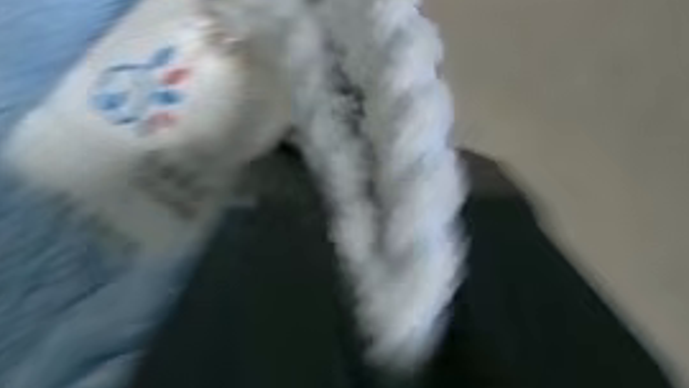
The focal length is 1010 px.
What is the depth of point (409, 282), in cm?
7.0
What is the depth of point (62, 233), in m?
0.105
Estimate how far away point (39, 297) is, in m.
0.101
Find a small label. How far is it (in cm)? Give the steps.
Pixel: (144, 131)
Opposite edges: (77, 211), (236, 45)
Apparent size = sqrt((236 - 77)**2 + (211 - 45)**2) = 230 px
True size ~ 2.4 cm
Depth = focal length * true size / apparent size = 1010 * 2.4 / 230 = 10.5 cm
